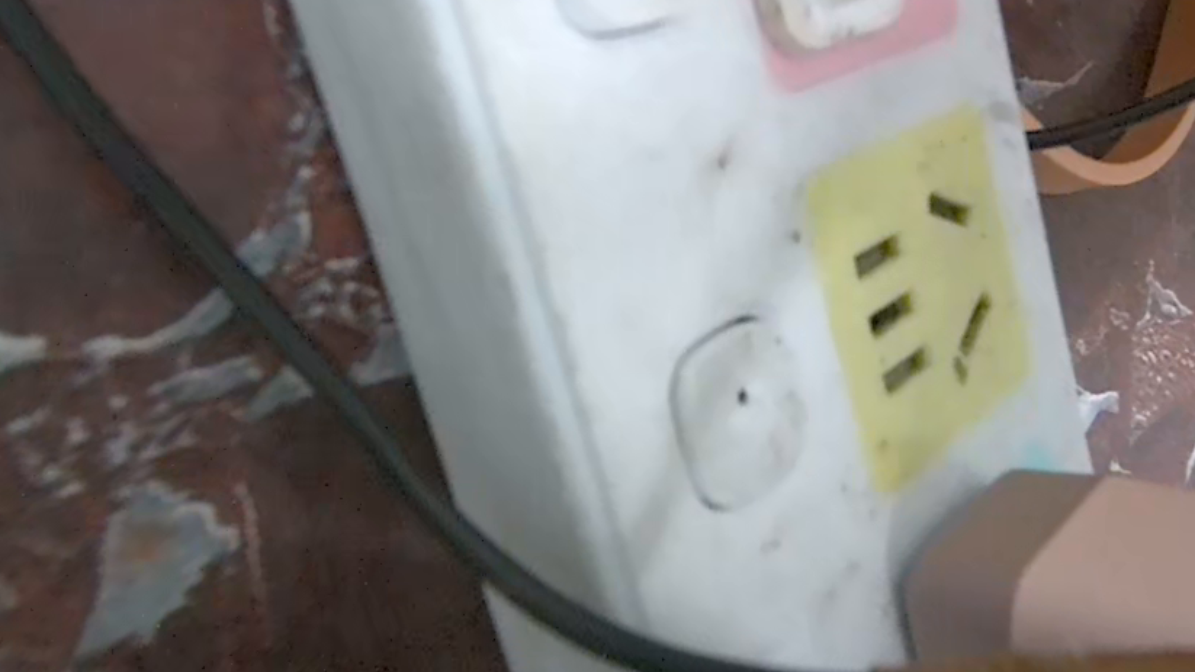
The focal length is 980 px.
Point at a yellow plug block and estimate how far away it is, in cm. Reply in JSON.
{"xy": [911, 250], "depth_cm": 10.9}
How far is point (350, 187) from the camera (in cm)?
9.9
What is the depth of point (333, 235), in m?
0.097
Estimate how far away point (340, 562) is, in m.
0.097
